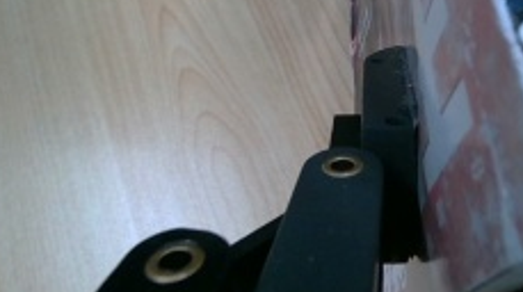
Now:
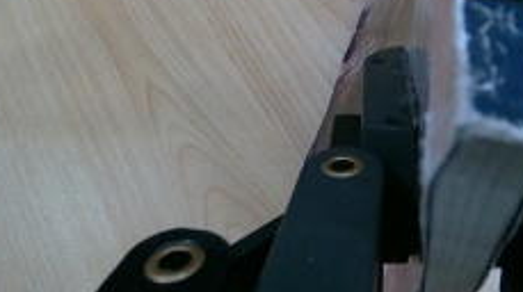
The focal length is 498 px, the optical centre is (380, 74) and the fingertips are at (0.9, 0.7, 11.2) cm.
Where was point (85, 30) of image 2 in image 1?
out of view
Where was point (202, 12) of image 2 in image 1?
out of view
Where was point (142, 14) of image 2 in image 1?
out of view
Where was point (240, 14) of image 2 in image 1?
out of view
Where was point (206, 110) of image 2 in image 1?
[211, 38]
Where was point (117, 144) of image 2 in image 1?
[125, 60]
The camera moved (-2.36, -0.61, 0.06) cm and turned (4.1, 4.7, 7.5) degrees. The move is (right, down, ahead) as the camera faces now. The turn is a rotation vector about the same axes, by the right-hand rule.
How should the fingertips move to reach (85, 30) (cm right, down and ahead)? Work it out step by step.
Same point in image 1: out of view, so can't triangulate
Depth by eye: about 30.1 cm
Right of the camera: about -18.0 cm
Down from the camera: about -2.7 cm
From the fingertips = (right, down, depth) - fingertips = (-18.0, -2.7, 30.1) - (0.9, 0.7, 11.2) = (-18.9, -3.4, 18.9) cm
If I closed now, would that point be between the fingertips? no
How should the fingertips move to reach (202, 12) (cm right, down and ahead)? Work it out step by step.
Same point in image 1: out of view, so can't triangulate
Depth by eye: about 30.8 cm
Right of the camera = (x - centre x) * depth / focal length = (202 - 380) * 30.8 / 498 = -11.0 cm
Down from the camera = (y - centre y) * depth / focal length = (12 - 74) * 30.8 / 498 = -3.8 cm
From the fingertips = (right, down, depth) - fingertips = (-11.0, -3.8, 30.8) - (0.9, 0.7, 11.2) = (-11.9, -4.5, 19.6) cm
If I closed now, would that point be between the fingertips? no
